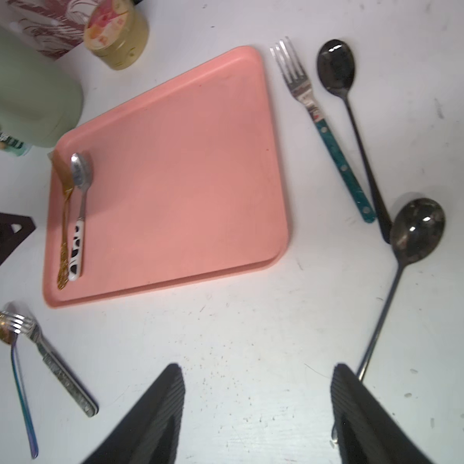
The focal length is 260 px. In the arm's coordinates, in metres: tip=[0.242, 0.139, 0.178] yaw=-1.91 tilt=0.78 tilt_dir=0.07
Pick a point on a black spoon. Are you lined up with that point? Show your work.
Black spoon: at (336, 65)
Going straight down, the gripper lands at: (322, 328)
Error right in the image ≈ 0.031 m
Error up in the image ≈ 0.252 m
Image right, in the arm's axes = (cos(yaw), sin(yaw)) = (cos(-1.91), sin(-1.91)) = (-0.333, -0.943)
Image up, in the arm's axes = (-sin(yaw), cos(yaw)) = (0.943, -0.333)
Move = error right · image right + error up · image up = 0.031 · (-0.333, -0.943) + 0.252 · (0.943, -0.333) = (0.227, -0.113) m
New position = tip + move = (0.242, 0.139) + (0.227, -0.113) = (0.469, 0.026) m
Length of the move = √(0.227² + (-0.113)²) = 0.254 m
Lined up (within 0.02 m)? 0.254 ≥ 0.02, so no
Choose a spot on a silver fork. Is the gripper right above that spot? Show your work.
Silver fork: at (284, 55)
Going straight down, the gripper lands at: (322, 328)
Error right in the image ≈ -0.028 m
Error up in the image ≈ 0.296 m
Image right, in the arm's axes = (cos(yaw), sin(yaw)) = (cos(-1.91), sin(-1.91)) = (-0.333, -0.943)
Image up, in the arm's axes = (-sin(yaw), cos(yaw)) = (0.943, -0.333)
Move = error right · image right + error up · image up = -0.028 · (-0.333, -0.943) + 0.296 · (0.943, -0.333) = (0.288, -0.072) m
New position = tip + move = (0.242, 0.139) + (0.288, -0.072) = (0.530, 0.067) m
Length of the move = √(0.288² + (-0.072)²) = 0.297 m
Lined up (within 0.02 m)? 0.297 ≥ 0.02, so no
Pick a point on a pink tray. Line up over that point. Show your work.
Pink tray: at (186, 219)
Going straight down, the gripper lands at: (322, 328)
Error right in the image ≈ -0.159 m
Error up in the image ≈ 0.115 m
Image right, in the arm's axes = (cos(yaw), sin(yaw)) = (cos(-1.91), sin(-1.91)) = (-0.333, -0.943)
Image up, in the arm's axes = (-sin(yaw), cos(yaw)) = (0.943, -0.333)
Move = error right · image right + error up · image up = -0.159 · (-0.333, -0.943) + 0.115 · (0.943, -0.333) = (0.161, 0.112) m
New position = tip + move = (0.242, 0.139) + (0.161, 0.112) = (0.403, 0.251) m
Length of the move = √(0.161² + 0.112²) = 0.196 m
Already lined up (within 0.02 m)? 0.196 ≥ 0.02, so no
